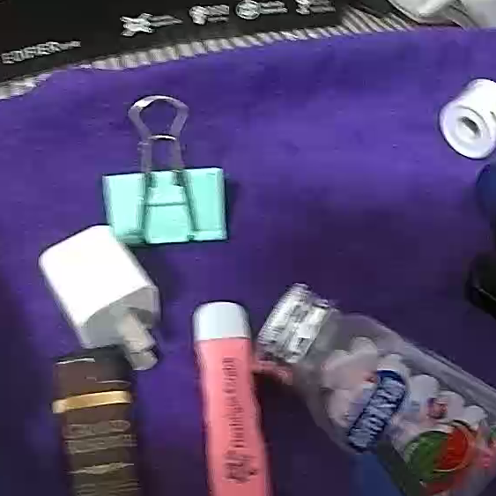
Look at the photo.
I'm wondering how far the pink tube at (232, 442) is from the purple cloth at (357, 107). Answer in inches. 6.7 inches.
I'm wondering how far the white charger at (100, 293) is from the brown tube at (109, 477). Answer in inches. 2.1 inches.
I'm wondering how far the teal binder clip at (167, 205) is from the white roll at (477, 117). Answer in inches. 5.8 inches.
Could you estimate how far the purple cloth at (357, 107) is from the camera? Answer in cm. 23.3 centimetres.
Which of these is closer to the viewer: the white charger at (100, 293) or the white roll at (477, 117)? The white charger.
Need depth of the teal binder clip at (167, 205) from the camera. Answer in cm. 19.4 centimetres.
